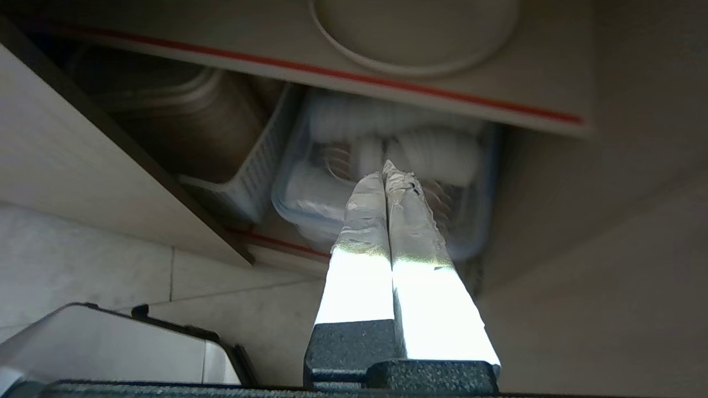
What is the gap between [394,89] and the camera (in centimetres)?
33.1

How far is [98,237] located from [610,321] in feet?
3.107

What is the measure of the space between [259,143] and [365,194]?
49.4 cm

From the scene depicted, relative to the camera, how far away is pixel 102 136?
0.979 ft

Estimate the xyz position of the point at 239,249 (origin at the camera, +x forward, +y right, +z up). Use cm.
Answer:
(61.7, -20.1, -8.4)

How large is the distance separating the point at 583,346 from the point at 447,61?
266mm

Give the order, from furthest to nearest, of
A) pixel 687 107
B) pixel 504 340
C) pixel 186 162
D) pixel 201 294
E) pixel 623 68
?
pixel 201 294
pixel 186 162
pixel 504 340
pixel 623 68
pixel 687 107

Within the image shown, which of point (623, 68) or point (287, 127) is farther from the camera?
point (287, 127)

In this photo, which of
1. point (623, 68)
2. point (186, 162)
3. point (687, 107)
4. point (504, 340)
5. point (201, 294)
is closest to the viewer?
point (687, 107)

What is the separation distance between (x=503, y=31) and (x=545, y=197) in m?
0.172

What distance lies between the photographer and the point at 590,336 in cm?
25.1

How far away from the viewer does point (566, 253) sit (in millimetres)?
301

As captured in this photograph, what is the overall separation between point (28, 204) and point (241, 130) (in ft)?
1.583

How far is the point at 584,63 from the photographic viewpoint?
1.099 feet

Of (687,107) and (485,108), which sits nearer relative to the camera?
(687,107)

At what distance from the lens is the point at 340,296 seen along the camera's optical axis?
79 mm

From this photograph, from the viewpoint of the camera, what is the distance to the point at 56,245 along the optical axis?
0.802 metres

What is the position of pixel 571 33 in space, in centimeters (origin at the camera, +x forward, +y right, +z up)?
(35.2, 21.5, 16.6)

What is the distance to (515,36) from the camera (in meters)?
0.354

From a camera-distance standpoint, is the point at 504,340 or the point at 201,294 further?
the point at 201,294

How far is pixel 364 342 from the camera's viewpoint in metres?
0.069

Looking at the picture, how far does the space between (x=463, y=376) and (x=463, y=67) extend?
32.5 cm

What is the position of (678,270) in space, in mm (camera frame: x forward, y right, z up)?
(186, 170, -37)
